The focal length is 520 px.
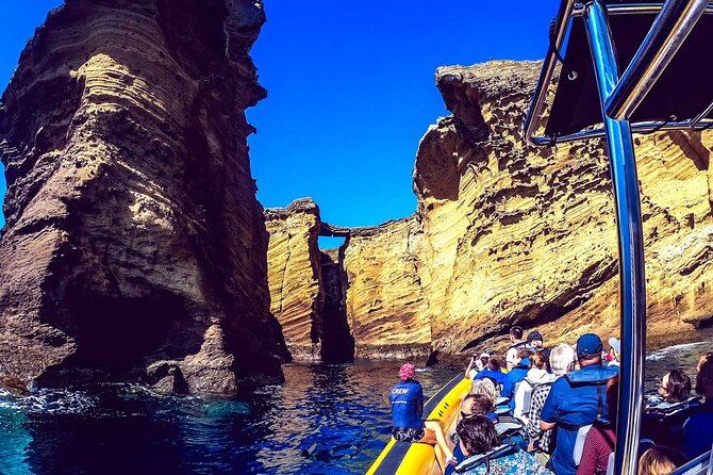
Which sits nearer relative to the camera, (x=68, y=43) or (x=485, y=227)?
(x=68, y=43)

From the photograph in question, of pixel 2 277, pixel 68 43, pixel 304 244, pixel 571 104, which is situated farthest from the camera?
pixel 304 244

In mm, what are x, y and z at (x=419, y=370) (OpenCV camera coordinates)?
(2807, 5874, 23188)

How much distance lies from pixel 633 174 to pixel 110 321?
1273 centimetres

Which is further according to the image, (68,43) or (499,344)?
(499,344)

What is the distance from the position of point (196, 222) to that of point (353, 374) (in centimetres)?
1099

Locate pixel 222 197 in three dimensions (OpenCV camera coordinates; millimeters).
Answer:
(-4177, -1248, 16359)

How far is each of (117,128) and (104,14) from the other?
3.53 meters

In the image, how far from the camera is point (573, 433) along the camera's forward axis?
10.1ft

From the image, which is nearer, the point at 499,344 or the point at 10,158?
the point at 10,158

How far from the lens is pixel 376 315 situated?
37.0 metres

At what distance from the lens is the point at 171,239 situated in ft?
41.9

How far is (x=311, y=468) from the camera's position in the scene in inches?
260

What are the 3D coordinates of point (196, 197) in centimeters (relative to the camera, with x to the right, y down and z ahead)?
(-445, -111, 1452)

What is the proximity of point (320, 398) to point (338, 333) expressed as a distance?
27.2 meters

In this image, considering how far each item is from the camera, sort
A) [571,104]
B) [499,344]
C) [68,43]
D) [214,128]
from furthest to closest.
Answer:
[499,344], [214,128], [68,43], [571,104]

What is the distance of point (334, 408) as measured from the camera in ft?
38.2

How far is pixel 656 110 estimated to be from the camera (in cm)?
306

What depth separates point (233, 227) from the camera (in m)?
16.3

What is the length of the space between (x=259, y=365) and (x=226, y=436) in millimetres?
7417

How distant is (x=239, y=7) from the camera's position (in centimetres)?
1780

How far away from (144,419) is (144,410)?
2.48ft

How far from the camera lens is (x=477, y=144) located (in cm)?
2364
